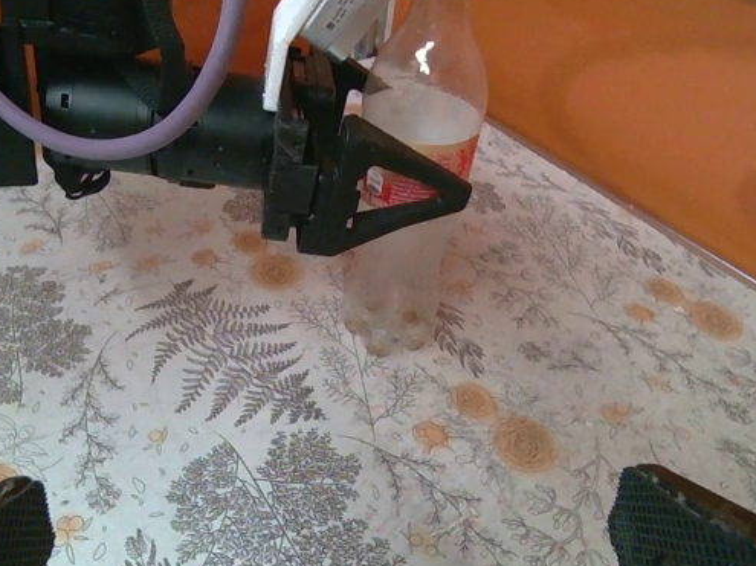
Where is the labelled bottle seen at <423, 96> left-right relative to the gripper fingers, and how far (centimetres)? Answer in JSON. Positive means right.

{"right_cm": 4.5}

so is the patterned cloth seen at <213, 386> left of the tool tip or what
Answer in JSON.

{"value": true}

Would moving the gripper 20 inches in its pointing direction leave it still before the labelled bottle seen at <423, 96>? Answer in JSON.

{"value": false}

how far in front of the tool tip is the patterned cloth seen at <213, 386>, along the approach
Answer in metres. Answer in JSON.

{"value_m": 0.239}

